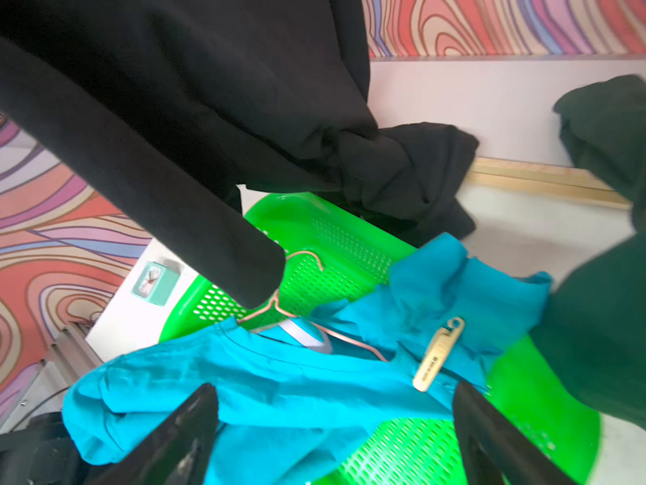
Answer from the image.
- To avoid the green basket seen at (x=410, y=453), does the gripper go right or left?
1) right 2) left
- 2
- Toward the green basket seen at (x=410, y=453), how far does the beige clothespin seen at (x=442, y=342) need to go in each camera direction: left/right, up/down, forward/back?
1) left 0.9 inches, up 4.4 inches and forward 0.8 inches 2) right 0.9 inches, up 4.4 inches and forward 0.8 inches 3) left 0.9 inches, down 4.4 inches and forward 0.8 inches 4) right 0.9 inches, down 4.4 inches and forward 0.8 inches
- 3
